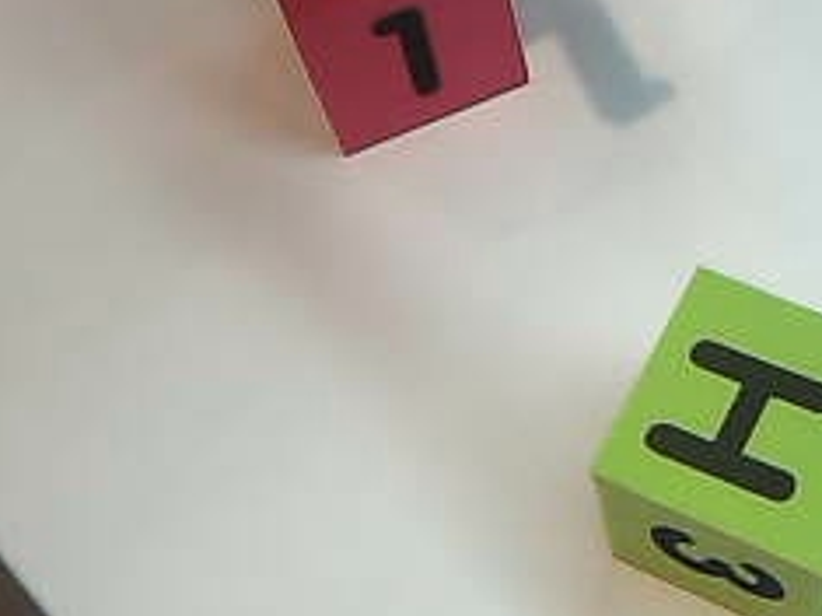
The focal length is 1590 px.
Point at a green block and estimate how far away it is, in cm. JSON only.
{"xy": [757, 456], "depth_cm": 30.2}
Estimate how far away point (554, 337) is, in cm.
37.4
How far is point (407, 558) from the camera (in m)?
0.354
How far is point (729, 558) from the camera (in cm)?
31.0
